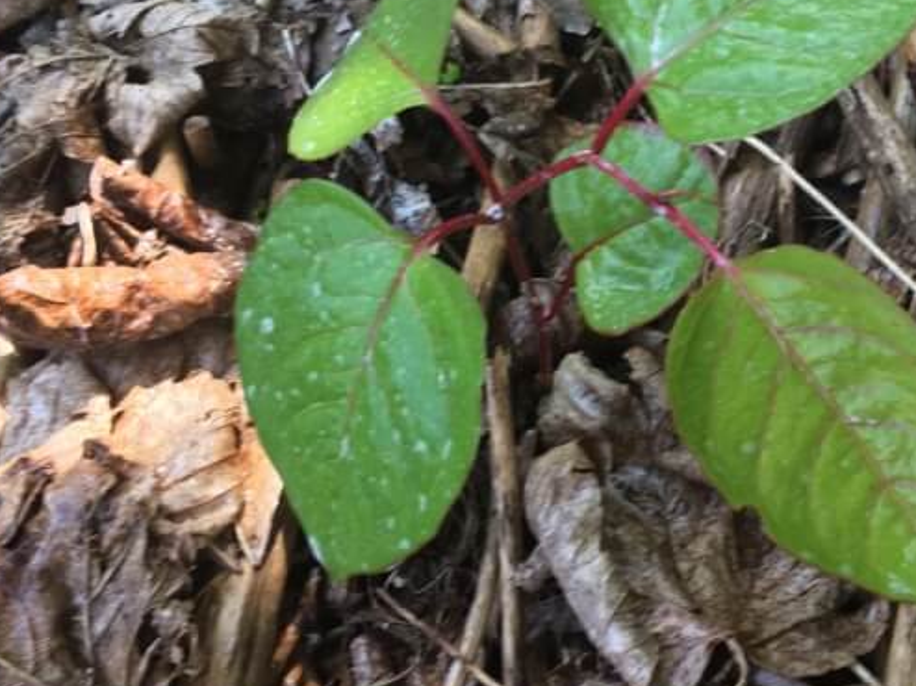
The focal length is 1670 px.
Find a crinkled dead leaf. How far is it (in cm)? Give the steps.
Position in the image: (681, 575)
Opposite edges: (525, 499), (859, 655)
Apparent span = √((859 − 525)² + (655 − 499)²) = 369 px
Physical span ≈ 7.5 cm
Distance from the camera = focal length × physical span / apparent span = 1670 × 7.5 / 369 = 33.9 cm
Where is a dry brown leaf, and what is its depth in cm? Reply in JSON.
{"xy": [114, 299], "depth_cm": 36.5}
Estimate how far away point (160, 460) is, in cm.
35.3
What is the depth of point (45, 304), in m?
0.36
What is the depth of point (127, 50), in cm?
40.6
